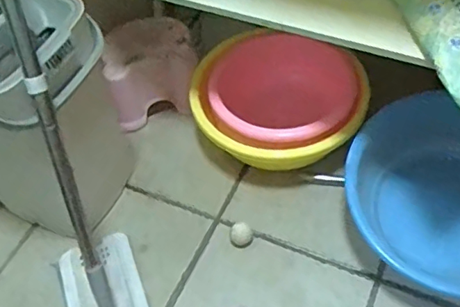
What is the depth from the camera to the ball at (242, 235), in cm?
93.3
